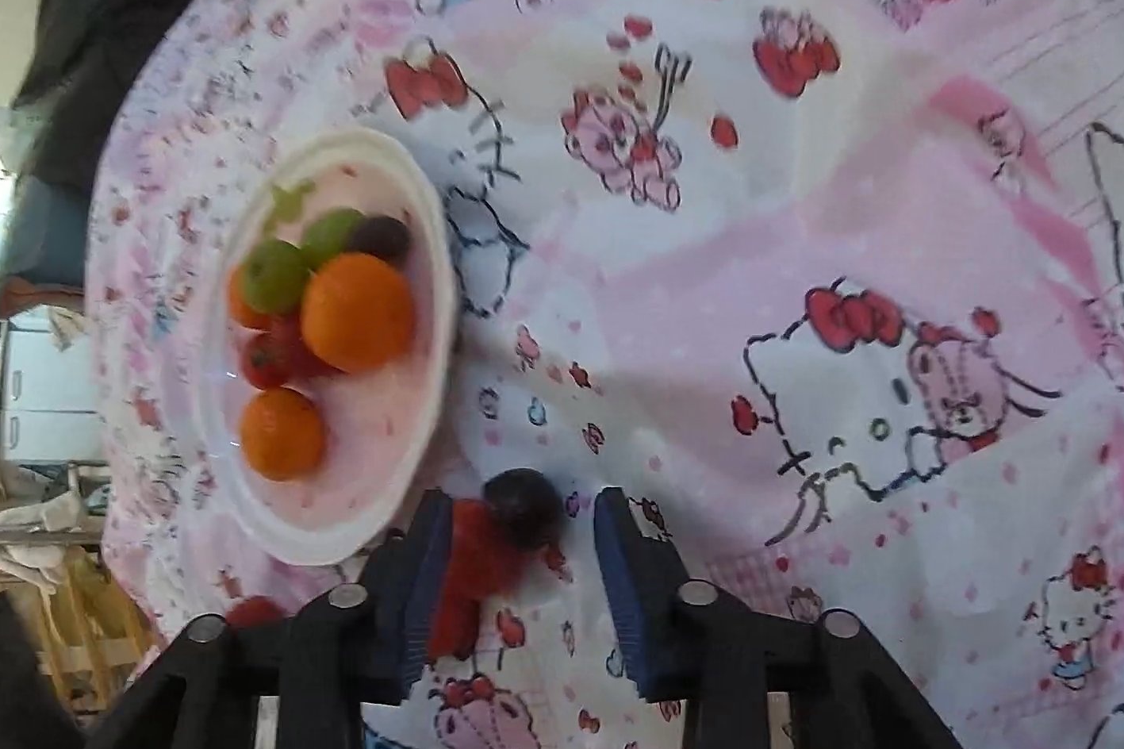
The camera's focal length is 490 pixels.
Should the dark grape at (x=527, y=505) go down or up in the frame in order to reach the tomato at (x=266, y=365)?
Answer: up
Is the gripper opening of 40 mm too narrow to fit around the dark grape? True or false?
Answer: false
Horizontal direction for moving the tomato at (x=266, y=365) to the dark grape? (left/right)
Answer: right
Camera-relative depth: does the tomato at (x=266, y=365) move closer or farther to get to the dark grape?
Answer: closer
